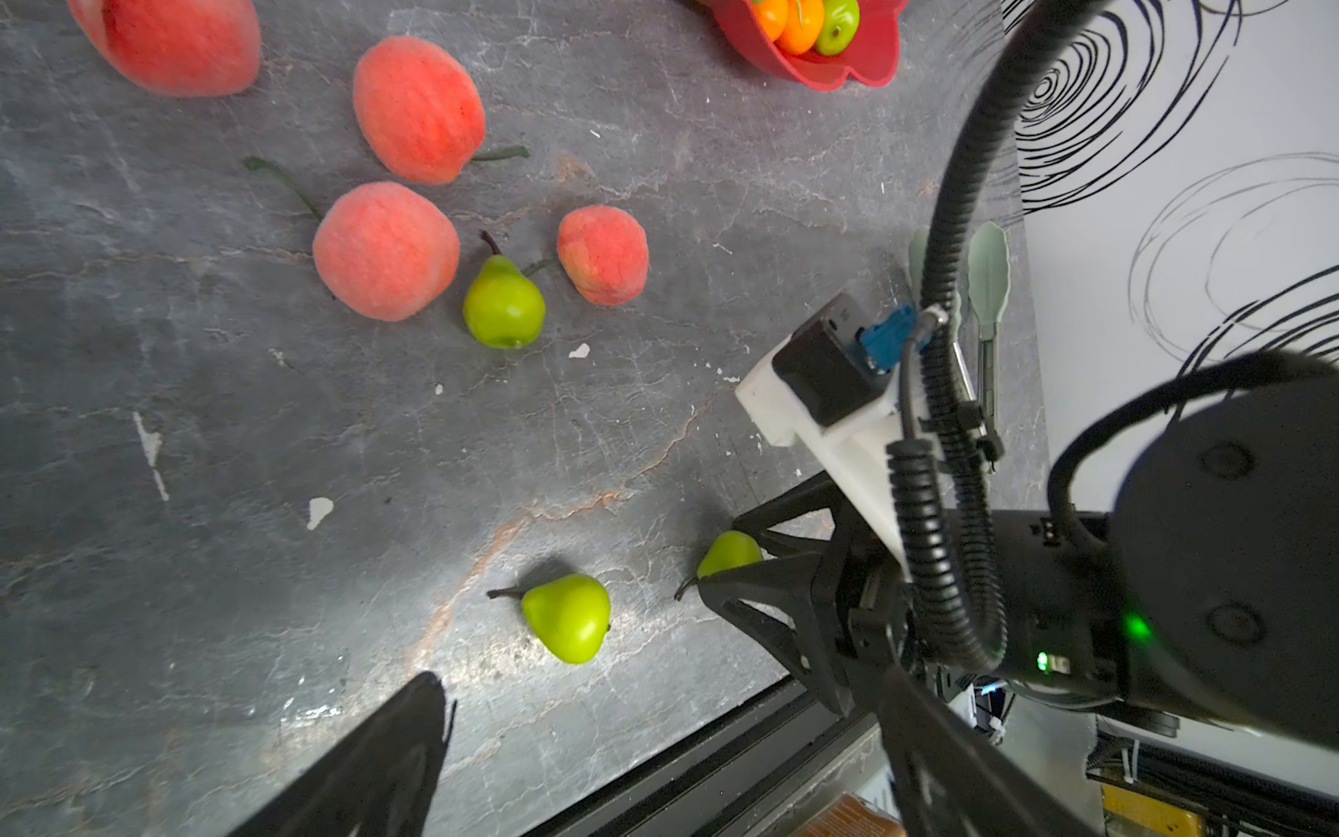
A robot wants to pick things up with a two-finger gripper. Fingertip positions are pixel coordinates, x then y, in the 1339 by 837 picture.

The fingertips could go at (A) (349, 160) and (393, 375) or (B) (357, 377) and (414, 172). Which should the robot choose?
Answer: A

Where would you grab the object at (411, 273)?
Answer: [[319, 333], [454, 221]]

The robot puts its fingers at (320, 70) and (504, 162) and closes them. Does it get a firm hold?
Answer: Yes

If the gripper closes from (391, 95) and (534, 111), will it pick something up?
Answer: No

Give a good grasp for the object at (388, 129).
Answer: [[317, 91], [499, 182]]

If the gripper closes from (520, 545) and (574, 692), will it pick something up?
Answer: Yes

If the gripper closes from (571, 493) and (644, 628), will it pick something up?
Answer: No

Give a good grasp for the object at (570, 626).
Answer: [[528, 673], [596, 550]]

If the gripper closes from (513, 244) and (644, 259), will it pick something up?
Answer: Yes

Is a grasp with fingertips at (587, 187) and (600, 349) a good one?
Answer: Yes

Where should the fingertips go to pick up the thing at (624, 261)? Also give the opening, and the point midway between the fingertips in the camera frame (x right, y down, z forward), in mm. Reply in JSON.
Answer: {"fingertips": [[543, 202], [627, 329]], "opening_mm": 63, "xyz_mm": [-36, -67, 217]}

